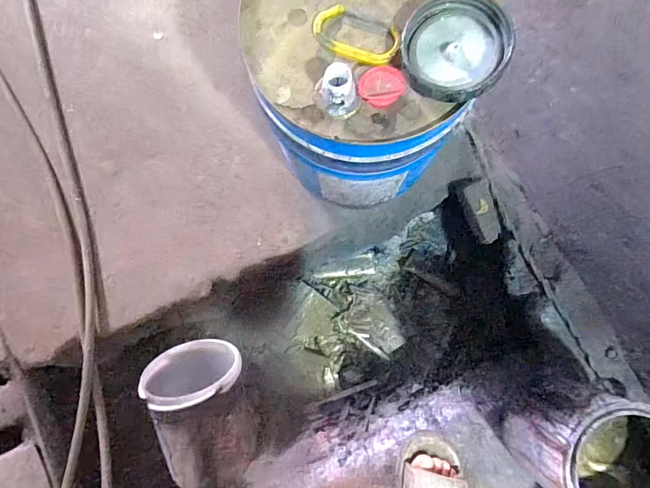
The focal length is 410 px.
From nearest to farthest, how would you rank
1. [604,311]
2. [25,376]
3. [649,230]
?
[649,230] → [604,311] → [25,376]

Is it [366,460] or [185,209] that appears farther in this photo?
[185,209]

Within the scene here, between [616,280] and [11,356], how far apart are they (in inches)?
41.05

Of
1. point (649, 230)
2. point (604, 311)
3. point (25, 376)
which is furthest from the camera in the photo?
point (25, 376)

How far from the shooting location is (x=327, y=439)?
2.701ft

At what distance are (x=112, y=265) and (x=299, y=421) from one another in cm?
50.7

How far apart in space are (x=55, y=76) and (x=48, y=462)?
0.728 m

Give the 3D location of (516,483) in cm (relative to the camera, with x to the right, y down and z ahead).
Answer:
(31.2, 39.1, 66.6)

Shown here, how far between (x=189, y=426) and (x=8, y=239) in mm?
659

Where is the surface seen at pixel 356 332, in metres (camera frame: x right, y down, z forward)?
(0.070, 0.199, 0.921)

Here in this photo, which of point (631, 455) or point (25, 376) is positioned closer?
point (631, 455)

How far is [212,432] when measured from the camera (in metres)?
0.371

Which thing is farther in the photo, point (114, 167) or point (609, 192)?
point (114, 167)

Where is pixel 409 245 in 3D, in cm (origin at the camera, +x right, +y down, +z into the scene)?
(20.7, 0.2, 99.6)

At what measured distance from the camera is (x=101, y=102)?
790 millimetres

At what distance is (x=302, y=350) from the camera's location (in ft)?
3.049

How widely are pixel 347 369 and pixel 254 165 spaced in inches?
19.14

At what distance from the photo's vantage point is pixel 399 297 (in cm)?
96.2

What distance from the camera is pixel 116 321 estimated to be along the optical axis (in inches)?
29.51

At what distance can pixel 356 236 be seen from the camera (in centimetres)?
80.1

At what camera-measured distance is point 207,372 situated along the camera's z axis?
45.2 centimetres

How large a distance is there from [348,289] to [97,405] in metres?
0.541

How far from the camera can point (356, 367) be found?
91.5cm
